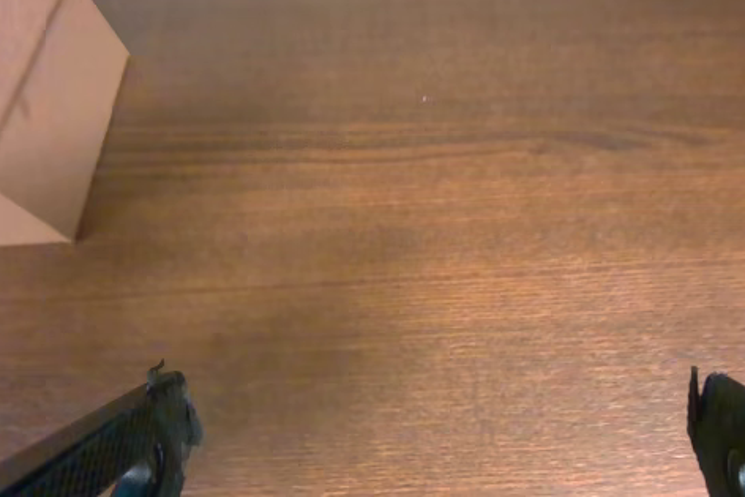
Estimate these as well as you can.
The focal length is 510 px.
[request] What left-right and up-down translation of the end effector aligns it with the box near (33,48), leaving depth alone? Say it as you would aloud.
[reply] Left by eight inches, up by two inches
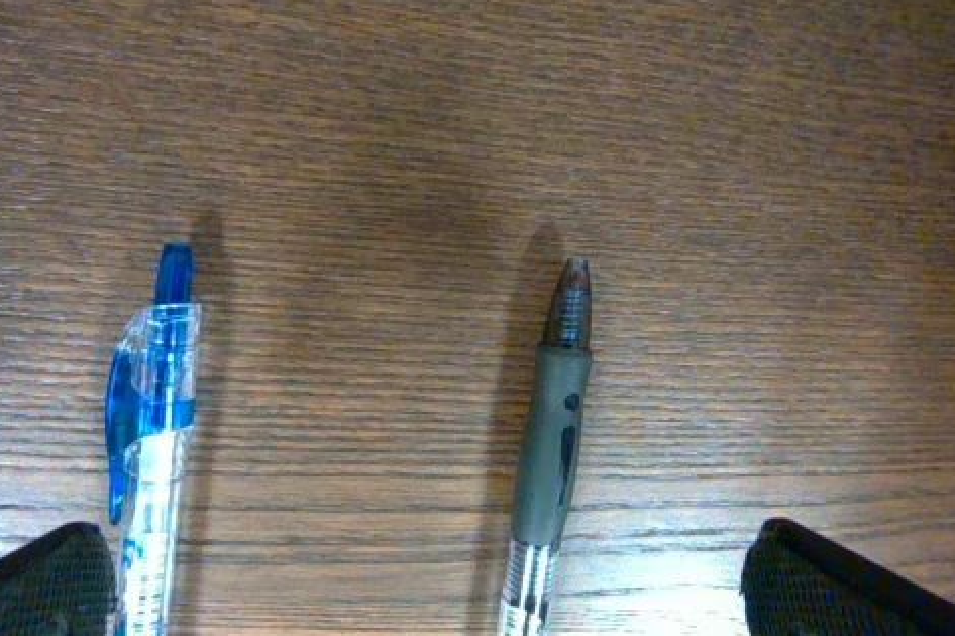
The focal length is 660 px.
[request] What left-right and up-down translation of the end effector aligns it with the blue pen near (152,366), leaving depth alone? Say it as you would aloud.
[reply] Left by two inches, up by one inch
